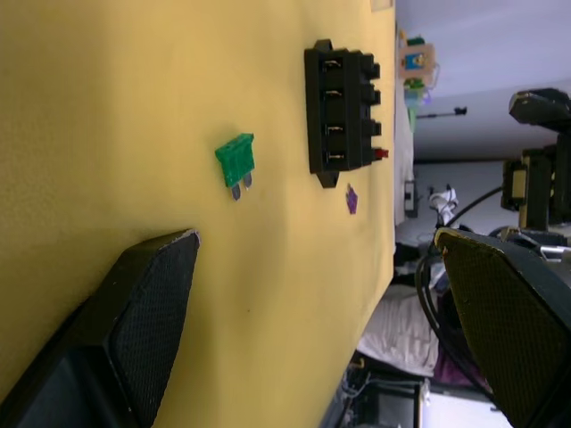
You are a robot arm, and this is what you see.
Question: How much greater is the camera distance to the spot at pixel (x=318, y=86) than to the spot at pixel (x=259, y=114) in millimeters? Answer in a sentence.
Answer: Taking the spot at pixel (x=259, y=114) as the reference, the spot at pixel (x=318, y=86) is farther away by 52 millimetres.

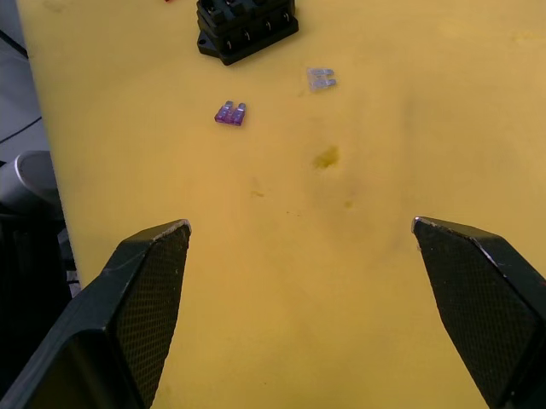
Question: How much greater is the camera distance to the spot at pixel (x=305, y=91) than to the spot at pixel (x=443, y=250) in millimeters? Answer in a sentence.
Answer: Taking the spot at pixel (x=443, y=250) as the reference, the spot at pixel (x=305, y=91) is farther away by 147 millimetres.

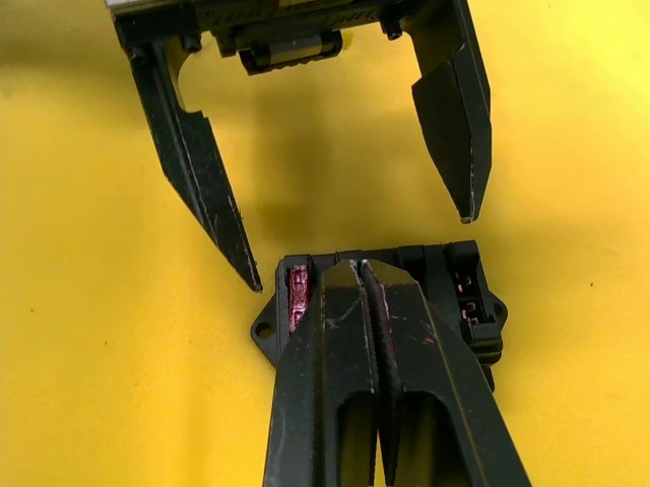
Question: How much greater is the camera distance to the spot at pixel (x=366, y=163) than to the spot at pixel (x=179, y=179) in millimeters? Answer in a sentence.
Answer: Taking the spot at pixel (x=179, y=179) as the reference, the spot at pixel (x=366, y=163) is farther away by 56 millimetres.

